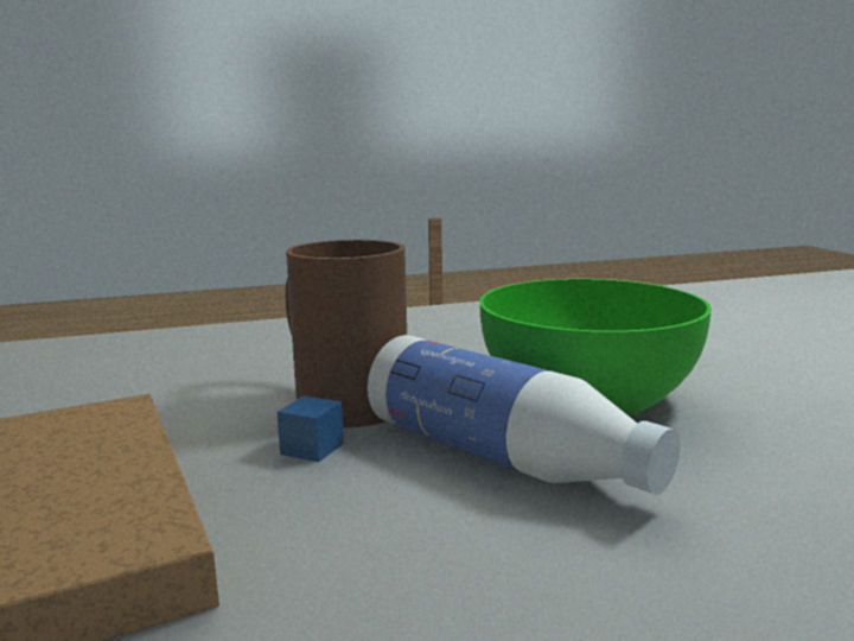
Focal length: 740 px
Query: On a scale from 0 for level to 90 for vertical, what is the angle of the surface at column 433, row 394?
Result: Approximately 69 degrees.
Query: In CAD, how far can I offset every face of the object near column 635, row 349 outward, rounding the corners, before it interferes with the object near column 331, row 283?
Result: Approximately 5cm.
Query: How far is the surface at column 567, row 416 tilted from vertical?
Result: Approximately 41 degrees.
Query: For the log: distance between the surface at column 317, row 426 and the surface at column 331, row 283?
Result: Approximately 8cm.
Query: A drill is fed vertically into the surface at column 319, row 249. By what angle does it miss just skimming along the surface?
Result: Approximately 1 degree.
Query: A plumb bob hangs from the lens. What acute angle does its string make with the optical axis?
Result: Approximately 75 degrees.
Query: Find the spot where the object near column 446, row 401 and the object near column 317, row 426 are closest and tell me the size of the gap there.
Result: Approximately 2cm.
